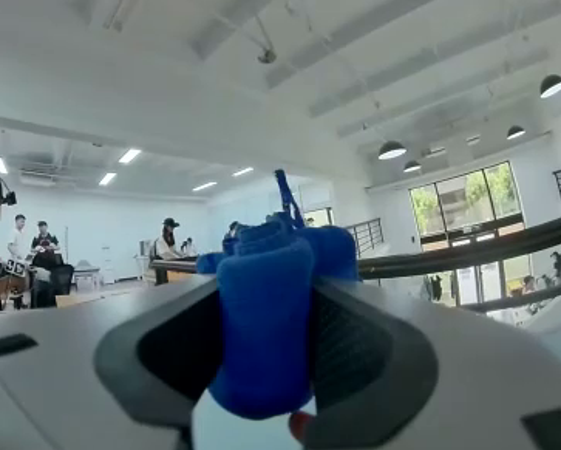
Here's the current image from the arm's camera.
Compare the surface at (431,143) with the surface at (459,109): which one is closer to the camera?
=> The nearer one is the surface at (459,109).
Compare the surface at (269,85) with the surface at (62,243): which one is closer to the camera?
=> The nearer one is the surface at (269,85).
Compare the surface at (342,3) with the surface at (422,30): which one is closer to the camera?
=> The nearer one is the surface at (342,3).
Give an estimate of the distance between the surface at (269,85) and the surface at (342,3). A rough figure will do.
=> Looks like 6 ft.
